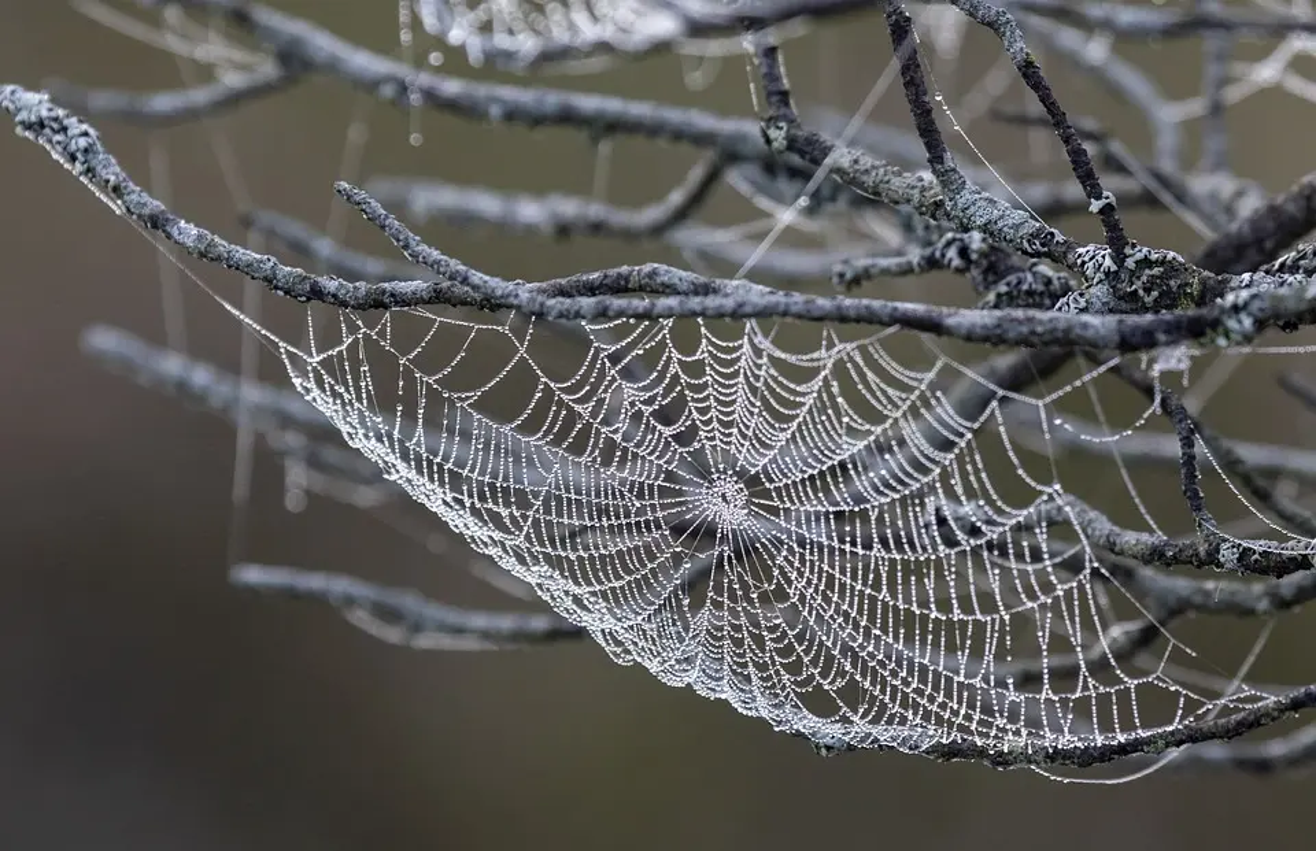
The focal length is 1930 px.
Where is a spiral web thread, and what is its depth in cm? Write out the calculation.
Position in the image: (766, 522)
Opposite edges: (280, 344), (1260, 700)
Span in the image = √((1260 − 280)² + (700 − 344)²) = 1043 px
Real span ≈ 32.3 cm
Distance from the camera = focal length × real span / span in the image = 1930 × 32.3 / 1043 = 59.8 cm
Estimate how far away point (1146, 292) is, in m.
0.402
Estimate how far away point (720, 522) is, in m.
0.573
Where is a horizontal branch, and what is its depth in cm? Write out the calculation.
Position in the image: (407, 611)
Opposite edges: (229, 576), (583, 636)
Span in the image = √((583 − 229)² + (636 − 576)²) = 359 px
Real span ≈ 11.1 cm
Distance from the camera = focal length × real span / span in the image = 1930 × 11.1 / 359 = 59.7 cm
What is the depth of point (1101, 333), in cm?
35.7
